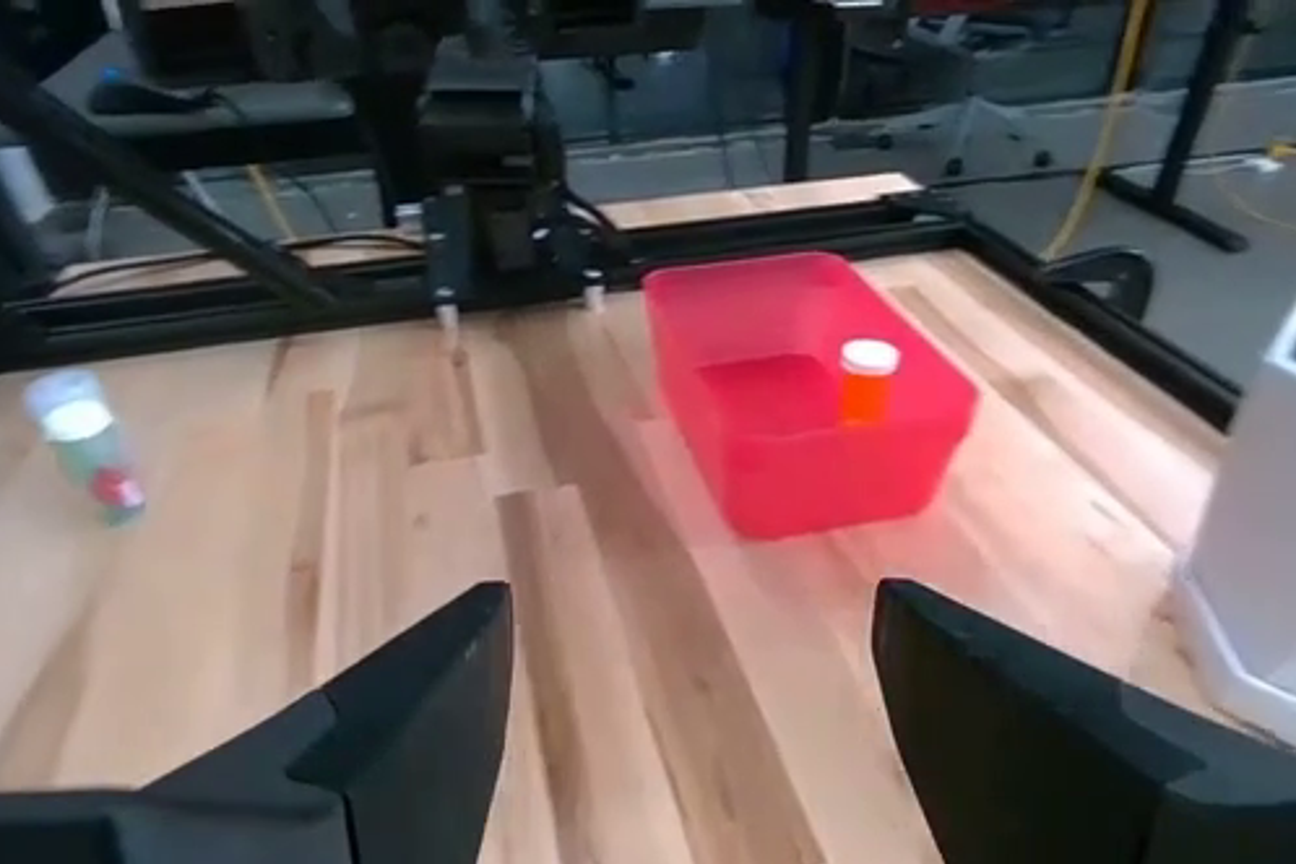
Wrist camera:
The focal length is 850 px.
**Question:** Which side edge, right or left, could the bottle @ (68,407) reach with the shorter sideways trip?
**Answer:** left

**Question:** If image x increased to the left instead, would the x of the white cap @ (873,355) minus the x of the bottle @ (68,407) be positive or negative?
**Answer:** negative

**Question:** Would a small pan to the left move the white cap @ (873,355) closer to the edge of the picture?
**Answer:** yes

